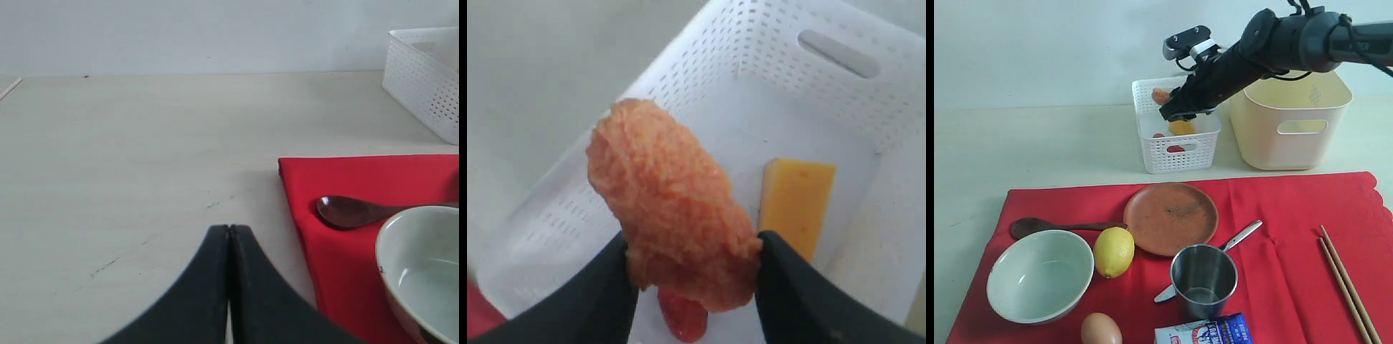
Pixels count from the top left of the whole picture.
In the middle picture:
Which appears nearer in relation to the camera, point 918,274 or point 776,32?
point 918,274

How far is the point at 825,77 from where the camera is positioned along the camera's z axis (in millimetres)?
234

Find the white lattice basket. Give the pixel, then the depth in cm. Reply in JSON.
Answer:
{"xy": [768, 64], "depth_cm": 25.2}

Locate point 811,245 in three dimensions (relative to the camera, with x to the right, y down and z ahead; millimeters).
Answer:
(66, 50, 203)

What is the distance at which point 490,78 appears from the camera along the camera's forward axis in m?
0.279

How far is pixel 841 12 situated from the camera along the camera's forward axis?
197 millimetres

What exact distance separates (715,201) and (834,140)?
180mm

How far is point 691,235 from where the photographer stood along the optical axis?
3.80 inches

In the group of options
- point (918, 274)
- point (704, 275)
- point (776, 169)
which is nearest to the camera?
point (704, 275)

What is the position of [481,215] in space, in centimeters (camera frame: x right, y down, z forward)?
(-14.0, 3.8, 23.4)

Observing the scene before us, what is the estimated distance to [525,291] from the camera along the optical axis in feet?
0.478

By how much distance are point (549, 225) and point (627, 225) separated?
7.9 cm

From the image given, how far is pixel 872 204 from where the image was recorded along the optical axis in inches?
8.53

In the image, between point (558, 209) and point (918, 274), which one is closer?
point (918, 274)

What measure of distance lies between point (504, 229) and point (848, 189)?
0.204 m

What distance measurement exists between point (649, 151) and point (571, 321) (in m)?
0.048

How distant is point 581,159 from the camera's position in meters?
0.159

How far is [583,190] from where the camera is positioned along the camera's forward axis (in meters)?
0.175
